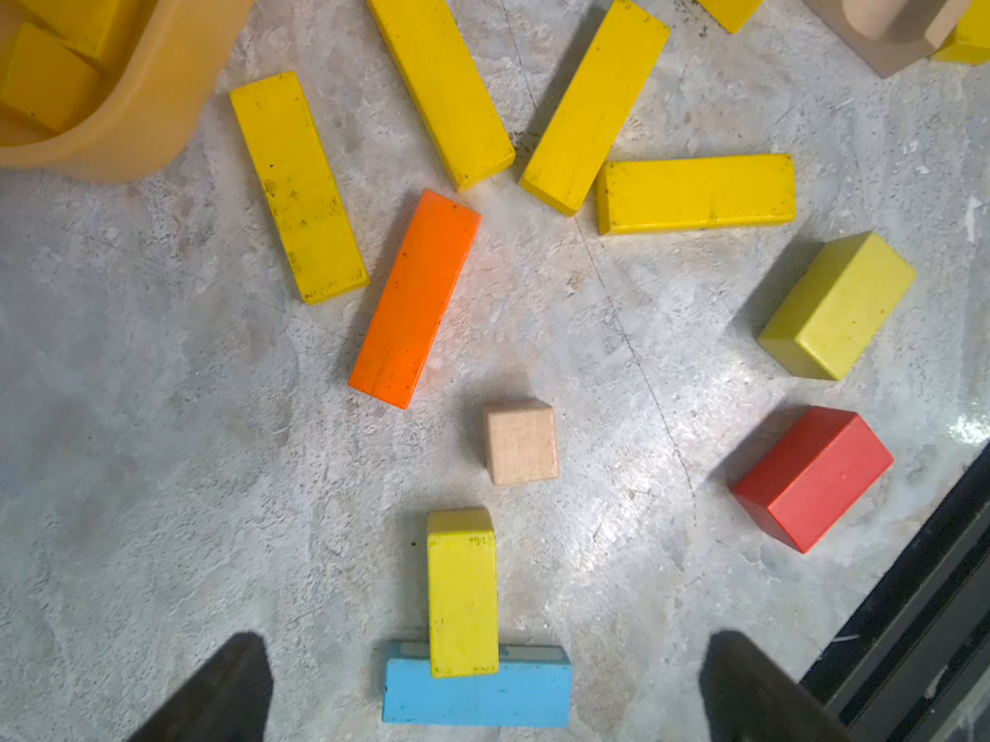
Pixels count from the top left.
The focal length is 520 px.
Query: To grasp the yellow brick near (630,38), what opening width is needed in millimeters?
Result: roughly 29mm
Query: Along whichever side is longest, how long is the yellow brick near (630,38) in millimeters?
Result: roughly 92mm
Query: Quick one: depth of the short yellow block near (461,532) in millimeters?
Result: roughly 216mm
